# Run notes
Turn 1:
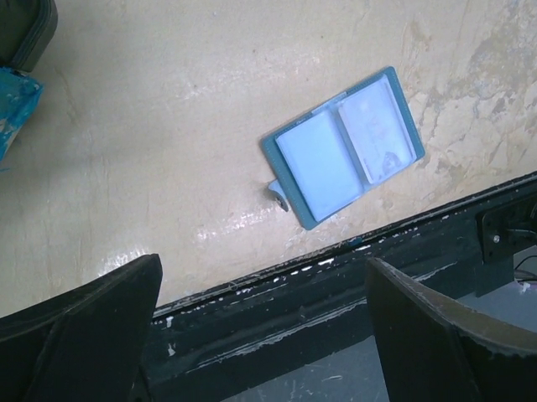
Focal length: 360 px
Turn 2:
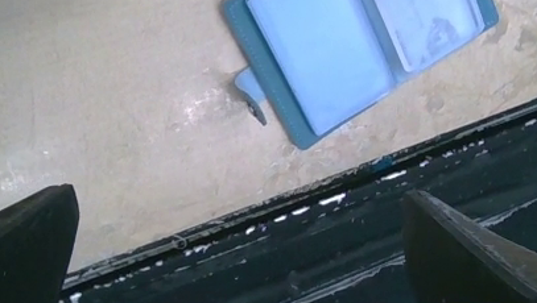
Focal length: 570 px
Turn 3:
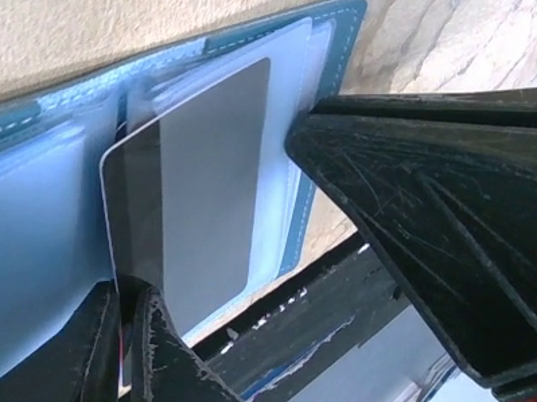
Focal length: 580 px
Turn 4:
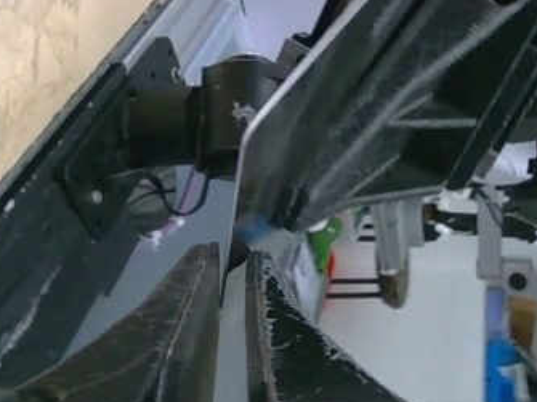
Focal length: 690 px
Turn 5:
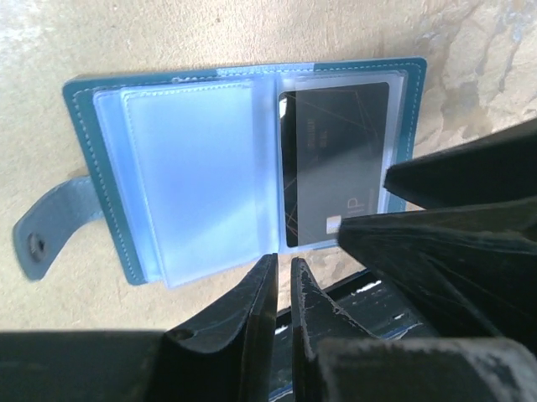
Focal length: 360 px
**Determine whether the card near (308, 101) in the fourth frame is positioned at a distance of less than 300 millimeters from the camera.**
Yes.

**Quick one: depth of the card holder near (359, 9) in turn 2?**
327 millimeters.

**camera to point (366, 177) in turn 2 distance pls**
379 millimeters.

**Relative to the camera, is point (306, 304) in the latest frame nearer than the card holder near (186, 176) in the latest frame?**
Yes.

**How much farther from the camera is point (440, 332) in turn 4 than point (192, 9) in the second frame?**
2580 millimeters.

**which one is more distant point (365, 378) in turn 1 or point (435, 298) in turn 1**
Point (365, 378) in turn 1.

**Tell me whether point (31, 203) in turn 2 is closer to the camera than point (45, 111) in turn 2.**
Yes.

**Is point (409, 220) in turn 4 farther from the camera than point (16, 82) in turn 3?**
Yes.

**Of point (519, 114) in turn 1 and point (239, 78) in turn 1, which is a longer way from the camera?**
Point (519, 114) in turn 1.

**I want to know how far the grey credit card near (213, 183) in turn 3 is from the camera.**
149 millimeters.

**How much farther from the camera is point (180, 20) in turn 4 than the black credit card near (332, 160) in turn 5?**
473 millimeters.

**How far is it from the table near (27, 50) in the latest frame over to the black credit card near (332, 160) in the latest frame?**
131 millimeters.

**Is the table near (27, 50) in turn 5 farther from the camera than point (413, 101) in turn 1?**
No.

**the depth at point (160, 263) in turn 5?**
184 millimeters.

